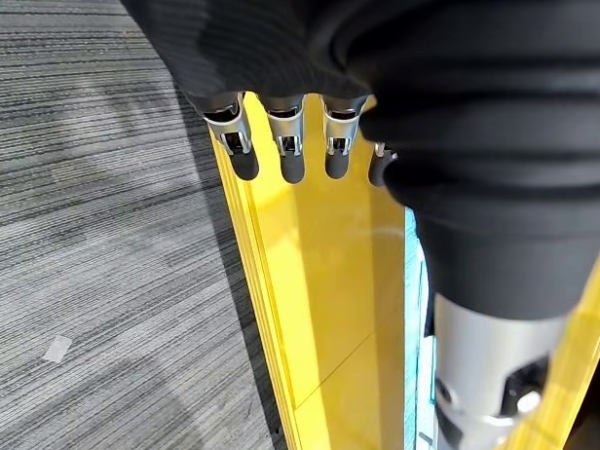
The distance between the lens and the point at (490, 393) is 6.4 cm.
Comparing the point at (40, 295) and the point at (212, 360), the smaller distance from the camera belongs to the point at (40, 295).
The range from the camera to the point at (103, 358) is 55.8 cm.
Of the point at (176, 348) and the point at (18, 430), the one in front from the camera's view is the point at (18, 430).
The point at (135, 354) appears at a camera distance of 59.5 cm.
